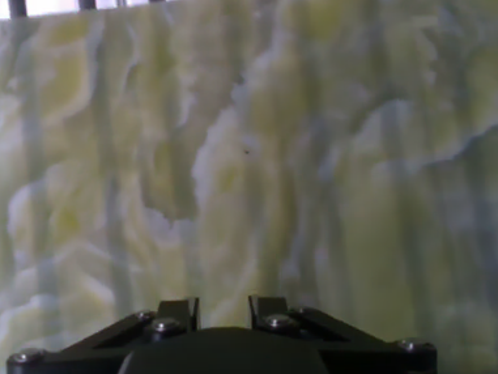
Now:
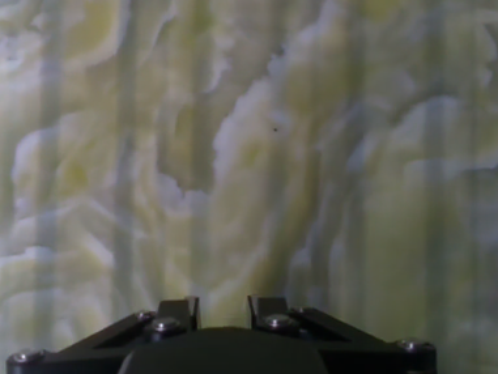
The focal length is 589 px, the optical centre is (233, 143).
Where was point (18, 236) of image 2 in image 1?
[22, 286]
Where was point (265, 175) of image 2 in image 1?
[244, 196]
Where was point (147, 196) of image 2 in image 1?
[136, 232]
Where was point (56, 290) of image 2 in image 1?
[64, 333]
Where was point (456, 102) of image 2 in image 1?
[408, 104]
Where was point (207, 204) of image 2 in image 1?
[193, 231]
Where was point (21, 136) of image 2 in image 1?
[12, 192]
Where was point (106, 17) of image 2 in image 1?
[76, 71]
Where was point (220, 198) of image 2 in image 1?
[204, 223]
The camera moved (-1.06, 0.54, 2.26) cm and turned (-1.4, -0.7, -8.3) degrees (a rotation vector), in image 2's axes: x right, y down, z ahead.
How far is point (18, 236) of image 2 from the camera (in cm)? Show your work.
Match in image 1: (22, 286)
Lens distortion: small
Corrected for the turn = (22, 286) rotated by (1.4, 0.7, 8.3) degrees = (14, 239)
Disparity in x = 14 - 18 = -4 px, too small to triangulate
Estimated depth: about 30.9 cm
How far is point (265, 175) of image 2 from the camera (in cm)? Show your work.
Match in image 1: (244, 196)
Lens distortion: small
Corrected for the turn = (244, 196) rotated by (1.4, 0.7, 8.3) degrees = (244, 183)
Disparity in x = 244 - 265 = -21 px
Pixels from centre = 244 - 233 = 11 px
Depth = (focal length * move right - pixels from centre * move ahead) / disparity = (589 * (-1.06) - 11 * 2.26) / (-21) = (-624.34 - 24.86) / (-21) = -649.2 / (-21) = 30.9 cm
